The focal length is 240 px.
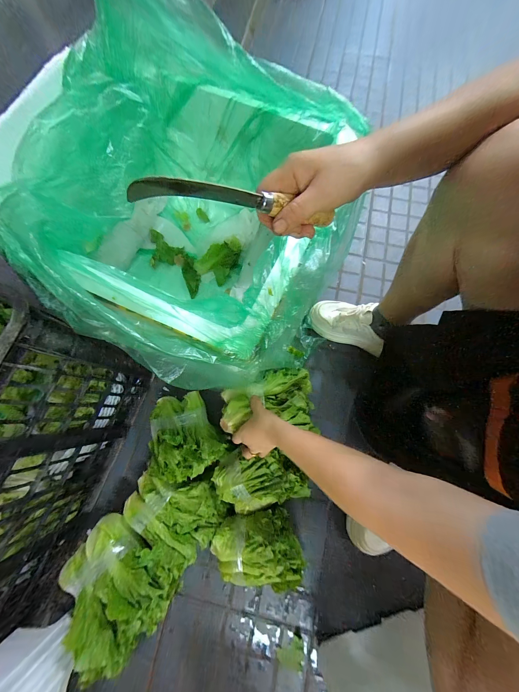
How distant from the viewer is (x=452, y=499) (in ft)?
0.664

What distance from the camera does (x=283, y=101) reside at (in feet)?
1.370

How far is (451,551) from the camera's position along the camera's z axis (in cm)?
18.7

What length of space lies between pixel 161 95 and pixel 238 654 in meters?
1.113

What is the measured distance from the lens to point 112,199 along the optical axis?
0.409 m

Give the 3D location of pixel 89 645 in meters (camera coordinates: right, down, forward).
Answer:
(-0.268, 0.472, 0.374)

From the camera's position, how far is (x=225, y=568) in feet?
1.511

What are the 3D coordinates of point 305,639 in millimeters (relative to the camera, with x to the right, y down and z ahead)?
(95, 609, 492)

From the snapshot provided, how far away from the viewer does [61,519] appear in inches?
18.72

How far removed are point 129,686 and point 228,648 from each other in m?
0.205

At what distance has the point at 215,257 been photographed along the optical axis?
64.8cm

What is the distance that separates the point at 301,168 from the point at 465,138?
0.159m

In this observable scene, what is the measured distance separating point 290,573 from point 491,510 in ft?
1.353

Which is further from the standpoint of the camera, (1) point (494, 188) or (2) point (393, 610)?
(2) point (393, 610)

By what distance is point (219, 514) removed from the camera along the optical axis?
19.64 inches

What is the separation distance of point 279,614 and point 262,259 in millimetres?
725

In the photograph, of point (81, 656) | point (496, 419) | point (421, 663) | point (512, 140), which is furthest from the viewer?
point (421, 663)

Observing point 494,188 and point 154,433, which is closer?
point 494,188

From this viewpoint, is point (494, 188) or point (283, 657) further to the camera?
point (283, 657)

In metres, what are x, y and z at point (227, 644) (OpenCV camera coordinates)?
(-0.067, 0.625, 0.497)

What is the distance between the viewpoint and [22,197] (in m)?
0.291

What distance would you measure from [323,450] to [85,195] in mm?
542

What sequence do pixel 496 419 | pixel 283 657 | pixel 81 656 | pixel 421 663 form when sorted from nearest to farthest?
pixel 496 419
pixel 81 656
pixel 421 663
pixel 283 657
